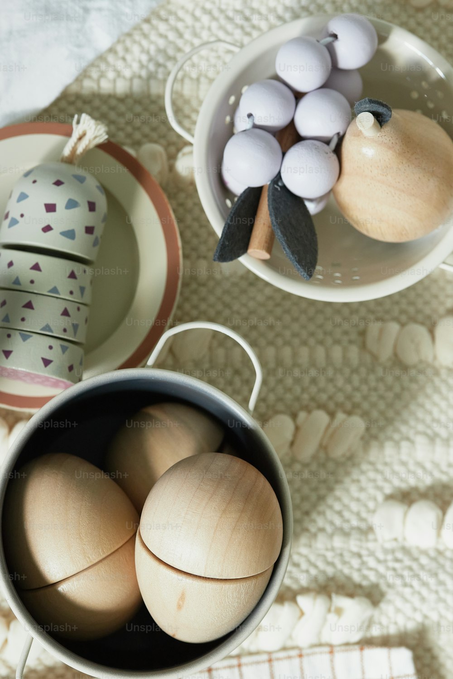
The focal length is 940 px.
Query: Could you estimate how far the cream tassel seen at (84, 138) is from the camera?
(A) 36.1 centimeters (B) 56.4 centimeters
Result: A
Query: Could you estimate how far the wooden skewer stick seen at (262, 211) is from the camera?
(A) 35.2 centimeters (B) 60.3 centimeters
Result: A
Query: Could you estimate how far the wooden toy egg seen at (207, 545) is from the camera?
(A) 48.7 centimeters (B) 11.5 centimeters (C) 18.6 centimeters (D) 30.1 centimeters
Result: D
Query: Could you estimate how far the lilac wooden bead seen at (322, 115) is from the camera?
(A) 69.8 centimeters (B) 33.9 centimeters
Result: B
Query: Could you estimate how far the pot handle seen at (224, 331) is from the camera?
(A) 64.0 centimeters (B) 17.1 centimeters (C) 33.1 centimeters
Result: C
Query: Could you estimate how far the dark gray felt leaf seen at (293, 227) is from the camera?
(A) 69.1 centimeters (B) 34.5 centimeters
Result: B
